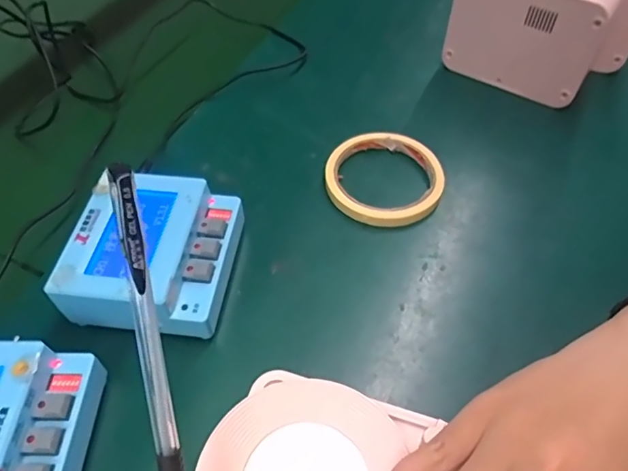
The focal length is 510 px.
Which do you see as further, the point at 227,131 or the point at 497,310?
the point at 227,131

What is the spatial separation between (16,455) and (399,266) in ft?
0.83

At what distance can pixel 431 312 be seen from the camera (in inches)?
13.30

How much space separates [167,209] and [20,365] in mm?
126

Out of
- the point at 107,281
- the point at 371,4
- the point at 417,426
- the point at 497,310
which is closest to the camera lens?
the point at 417,426

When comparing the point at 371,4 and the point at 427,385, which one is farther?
the point at 371,4

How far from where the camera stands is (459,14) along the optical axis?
452mm

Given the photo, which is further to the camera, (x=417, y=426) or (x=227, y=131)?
(x=227, y=131)

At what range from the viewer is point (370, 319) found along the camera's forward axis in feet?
1.10

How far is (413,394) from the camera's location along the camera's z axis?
0.30m

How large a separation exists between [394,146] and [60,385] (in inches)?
11.87

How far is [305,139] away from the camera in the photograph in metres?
0.44

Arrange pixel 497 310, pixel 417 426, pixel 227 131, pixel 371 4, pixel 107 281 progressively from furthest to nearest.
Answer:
1. pixel 371 4
2. pixel 227 131
3. pixel 497 310
4. pixel 107 281
5. pixel 417 426

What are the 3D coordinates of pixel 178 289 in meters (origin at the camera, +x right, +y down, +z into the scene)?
(-0.085, 0.034, 0.316)

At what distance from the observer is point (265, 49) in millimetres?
519

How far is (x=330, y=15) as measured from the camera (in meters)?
0.55

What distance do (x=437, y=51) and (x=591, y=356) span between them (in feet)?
1.22

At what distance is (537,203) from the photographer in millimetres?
407

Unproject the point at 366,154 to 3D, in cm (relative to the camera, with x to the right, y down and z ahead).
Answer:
(4.5, -7.0, 43.2)

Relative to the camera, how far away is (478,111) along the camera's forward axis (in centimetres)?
48.6

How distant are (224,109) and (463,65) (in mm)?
232

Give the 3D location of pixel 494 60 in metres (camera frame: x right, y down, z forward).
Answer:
(0.164, -0.159, 0.460)

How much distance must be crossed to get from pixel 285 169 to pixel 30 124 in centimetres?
25.0
